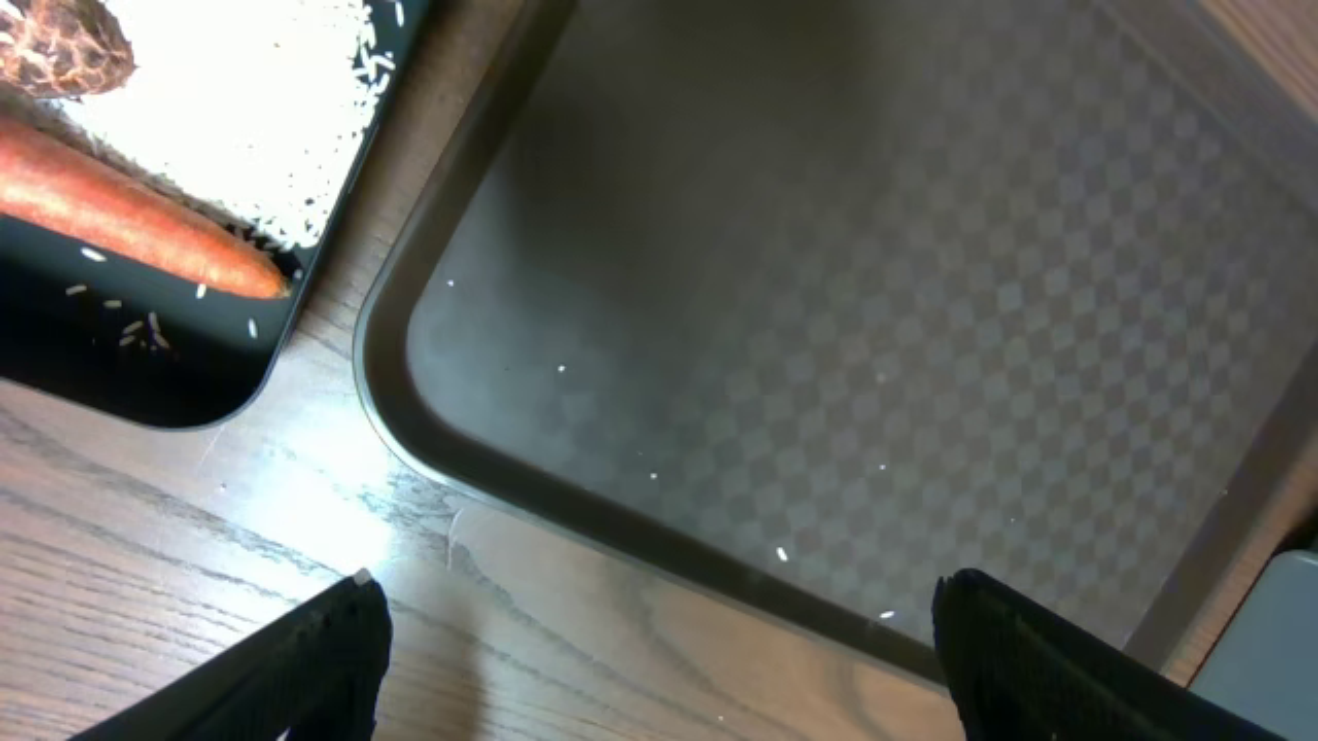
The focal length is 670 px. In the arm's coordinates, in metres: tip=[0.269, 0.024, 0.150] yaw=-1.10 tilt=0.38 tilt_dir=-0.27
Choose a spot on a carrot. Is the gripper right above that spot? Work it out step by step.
Carrot: at (66, 194)
Going straight down, the gripper lands at: (550, 386)
Offset right in the picture ≈ -0.134 m
Offset up in the picture ≈ 0.064 m
Picture right, in the arm's axes = (cos(yaw), sin(yaw)) = (cos(-1.10), sin(-1.10)) = (0.454, -0.891)
Picture up, in the arm's axes = (-sin(yaw), cos(yaw)) = (0.891, 0.454)
Move = offset right · picture right + offset up · picture up = -0.134 · (0.454, -0.891) + 0.064 · (0.891, 0.454) = (-0.004, 0.148) m
Target = tip + move = (0.269, 0.024) + (-0.004, 0.148) = (0.265, 0.172) m
Distance to move = √((-0.004)² + 0.148²) = 0.148 m
Lined up (within 0.02 m)? 0.148 ≥ 0.02, so no
